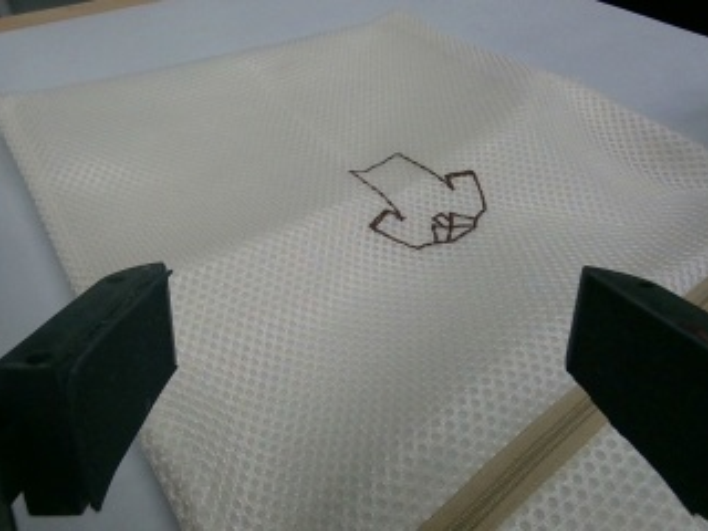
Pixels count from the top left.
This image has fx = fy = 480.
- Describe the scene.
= A white mesh bag lies flat on a pale surface, with a brown stitched outline on it and a beige zipper running across a corner. Two dark gripper jaws reach in from the left and right sides.
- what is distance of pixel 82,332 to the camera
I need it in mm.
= 68
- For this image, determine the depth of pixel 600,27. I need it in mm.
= 419
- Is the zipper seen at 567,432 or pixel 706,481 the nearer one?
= pixel 706,481
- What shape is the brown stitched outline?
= It is shaped like a short-sleeved shirt.
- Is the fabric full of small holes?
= Yes, it is a mesh with many small holes.
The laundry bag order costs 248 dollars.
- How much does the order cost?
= 248 dollars
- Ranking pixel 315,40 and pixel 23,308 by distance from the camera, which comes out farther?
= pixel 315,40
